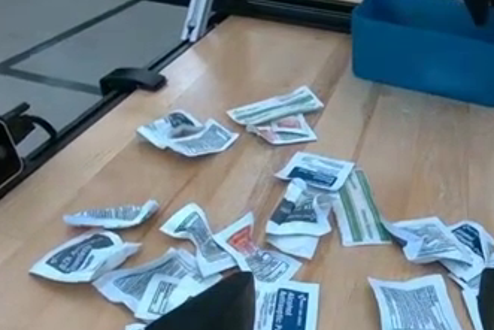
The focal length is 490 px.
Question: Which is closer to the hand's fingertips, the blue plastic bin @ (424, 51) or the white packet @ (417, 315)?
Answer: white packet

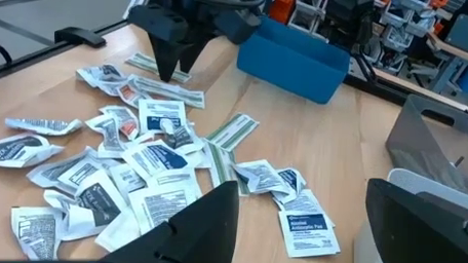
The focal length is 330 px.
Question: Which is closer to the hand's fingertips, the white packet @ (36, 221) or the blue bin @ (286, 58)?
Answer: white packet

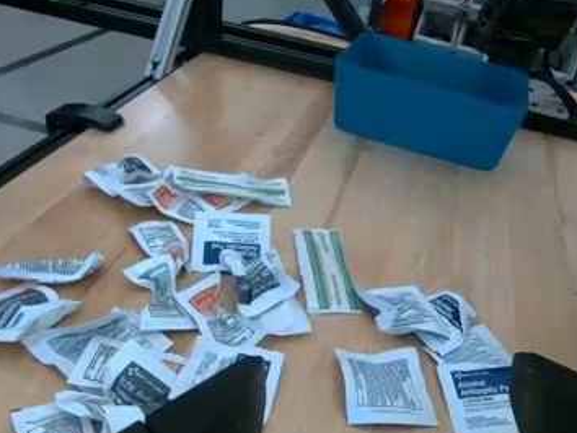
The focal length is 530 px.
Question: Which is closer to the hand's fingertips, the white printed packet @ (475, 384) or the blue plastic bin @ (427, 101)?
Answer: white printed packet

